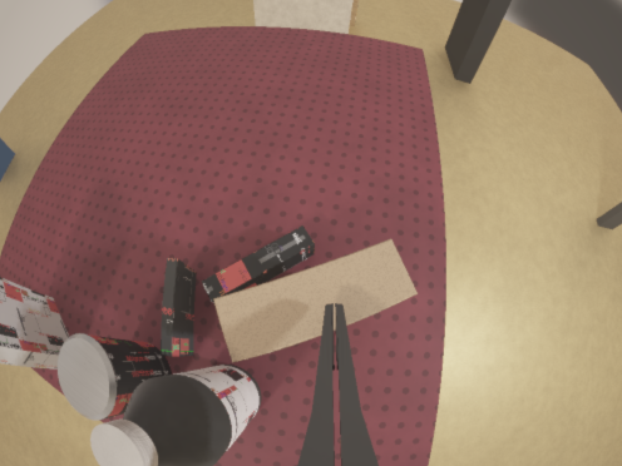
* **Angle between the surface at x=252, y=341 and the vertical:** 90 deg
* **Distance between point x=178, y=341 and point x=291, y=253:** 14.4 centimeters
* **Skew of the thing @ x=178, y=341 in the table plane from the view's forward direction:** 3 deg
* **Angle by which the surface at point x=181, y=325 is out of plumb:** 0 deg
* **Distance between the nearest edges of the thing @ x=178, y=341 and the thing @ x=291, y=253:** 2.1 centimeters
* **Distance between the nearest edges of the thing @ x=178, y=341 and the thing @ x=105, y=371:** 2.0 centimeters
